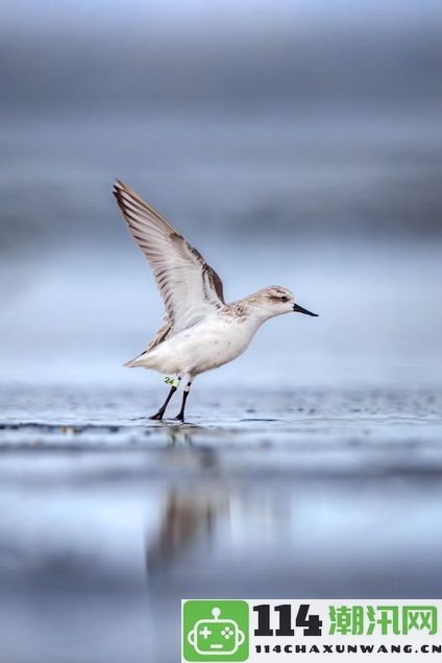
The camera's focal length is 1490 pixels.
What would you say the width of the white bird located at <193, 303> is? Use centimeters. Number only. 15.7
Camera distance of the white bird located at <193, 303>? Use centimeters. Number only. 112.6
